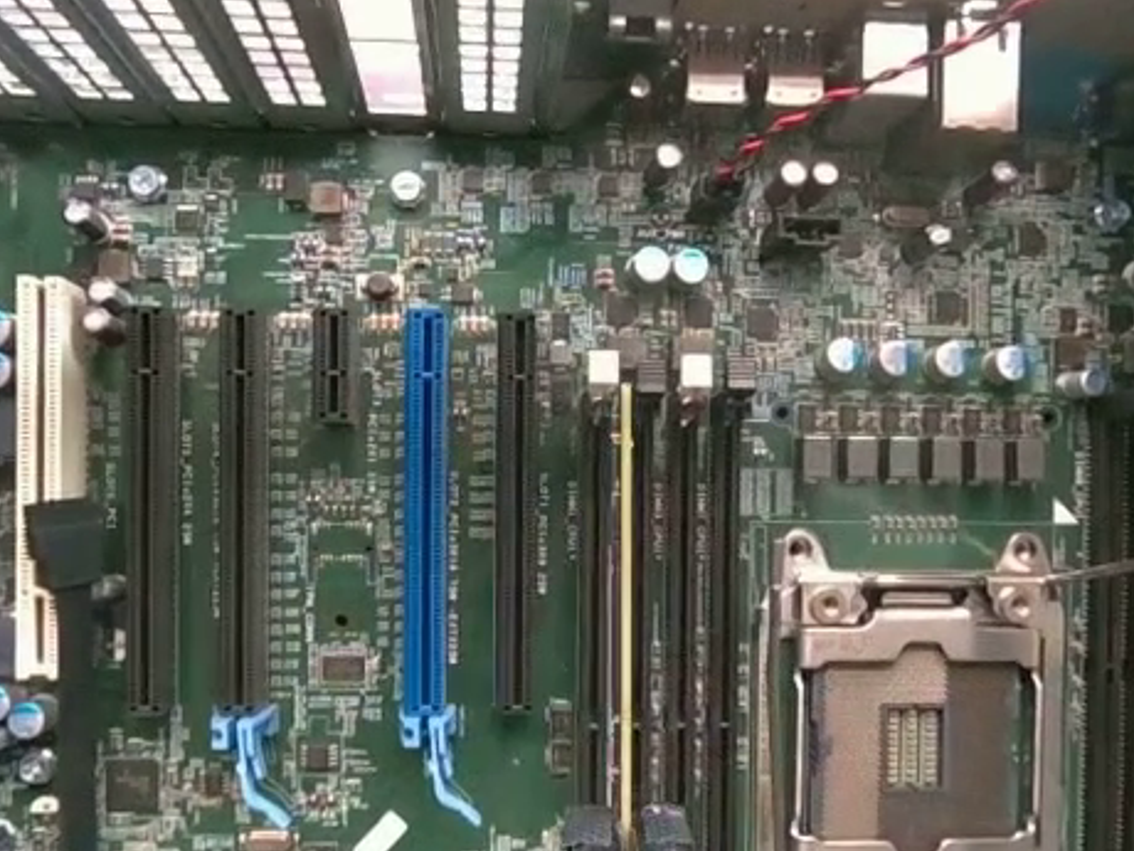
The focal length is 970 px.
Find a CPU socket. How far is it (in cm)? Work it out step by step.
Position in the image: (923, 738)
Endpoints: (778, 742), (1064, 739)
Size in the image = sqrt((1064 - 778)^2 + (742 - 739)^2) = 286 px
Real size ≈ 7.1 cm
Depth = focal length * real size / size in the image = 970 * 7.1 / 286 = 24.1 cm
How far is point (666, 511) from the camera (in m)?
0.226
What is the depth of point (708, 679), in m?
0.227
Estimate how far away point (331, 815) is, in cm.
22.3
